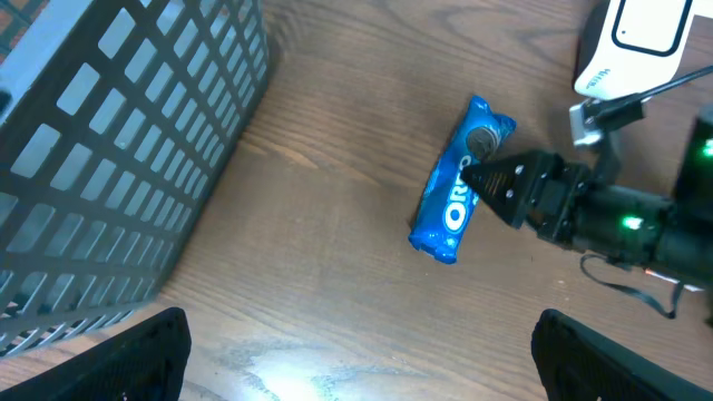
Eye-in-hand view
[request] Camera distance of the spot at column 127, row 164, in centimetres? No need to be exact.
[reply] Maybe 24 centimetres.
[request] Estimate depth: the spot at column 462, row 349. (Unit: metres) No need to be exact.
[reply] I'd say 0.37 metres.
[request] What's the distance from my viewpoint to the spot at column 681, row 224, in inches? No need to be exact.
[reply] Close to 9 inches.
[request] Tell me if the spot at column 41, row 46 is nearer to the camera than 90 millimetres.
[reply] No.
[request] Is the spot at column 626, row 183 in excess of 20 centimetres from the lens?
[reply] Yes.
